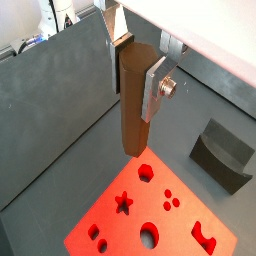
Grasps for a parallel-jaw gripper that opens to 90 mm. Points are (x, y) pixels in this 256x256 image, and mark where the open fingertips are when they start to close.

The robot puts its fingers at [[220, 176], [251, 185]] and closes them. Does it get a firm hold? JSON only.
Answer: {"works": false, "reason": "slips"}

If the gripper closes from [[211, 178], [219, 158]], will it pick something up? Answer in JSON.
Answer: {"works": true}

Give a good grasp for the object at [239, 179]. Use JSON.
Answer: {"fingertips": [[230, 163], [241, 200]]}

